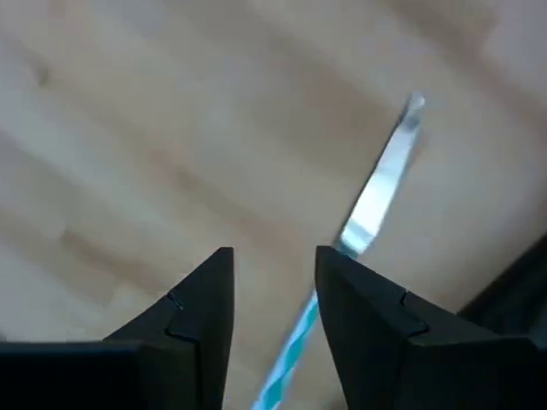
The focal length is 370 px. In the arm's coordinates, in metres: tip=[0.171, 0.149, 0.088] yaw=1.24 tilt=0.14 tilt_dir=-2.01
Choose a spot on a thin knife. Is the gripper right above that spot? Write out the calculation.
Thin knife: at (374, 205)
Spot straight below the gripper: (291, 177)
Error right in the image: about 0.045 m
Error up in the image: about -0.014 m
Image right, in the arm's axes = (cos(yaw), sin(yaw)) = (cos(1.24), sin(1.24)) = (0.325, 0.946)
Image up, in the arm's axes = (-sin(yaw), cos(yaw)) = (-0.946, 0.325)
Move = error right * image right + error up * image up = 0.045 * (0.325, 0.946) + (-0.014) * (-0.946, 0.325) = (0.028, 0.038) m
Goal = tip + move = (0.171, 0.149) + (0.028, 0.038) = (0.199, 0.187) m
Distance to move = sqrt(0.028^2 + 0.038^2) = 0.047 m
Lined up (within 0.02 m)? 0.047 >= 0.02, so no
